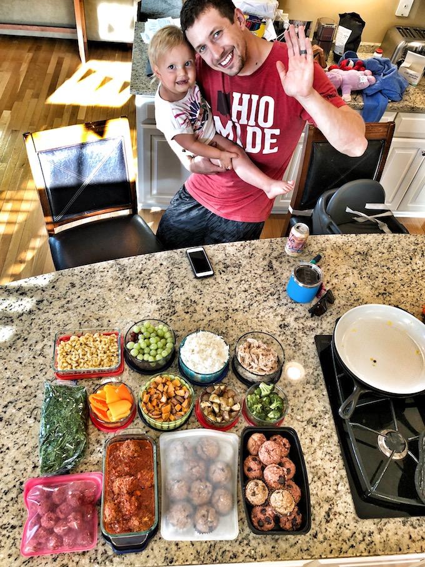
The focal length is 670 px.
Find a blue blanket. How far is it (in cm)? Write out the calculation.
Location: (380, 87)
Edges: (376, 59), (379, 120)
Size in the image = √((379 - 376)² + (120 - 59)²) = 61 px
Physical size ≈ 26.8 cm
Distance = focal length × physical size / size in the image = 670 × 26.8 / 61 = 294.4 cm
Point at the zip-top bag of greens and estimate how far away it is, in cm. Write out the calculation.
Location: (62, 427)
Edges: (57, 474), (67, 384)
Size in the image = √((67 - 57)² + (474 - 384)²) = 91 px
Physical size ≈ 22.0 cm
Distance = focal length × physical size / size in the image = 670 × 22.0 / 91 = 162.0 cm
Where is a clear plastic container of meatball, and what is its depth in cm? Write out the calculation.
Location: (199, 485)
Edges: (198, 429), (199, 540)
Size in the image = √((199 - 198)² + (540 - 429)²) = 111 px
Physical size ≈ 25.7 cm
Distance = focal length × physical size / size in the image = 670 × 25.7 / 111 = 155.1 cm
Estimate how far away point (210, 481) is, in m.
1.55
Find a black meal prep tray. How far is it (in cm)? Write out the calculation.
Location: (297, 478)
Edges: (265, 427), (293, 534)
Size in the image = √((293 - 265)² + (534 - 427)²) = 111 px
Physical size ≈ 26.4 cm
Distance = focal length × physical size / size in the image = 670 × 26.4 / 111 = 159.4 cm
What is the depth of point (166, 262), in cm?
205.8
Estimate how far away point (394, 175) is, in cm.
328.5
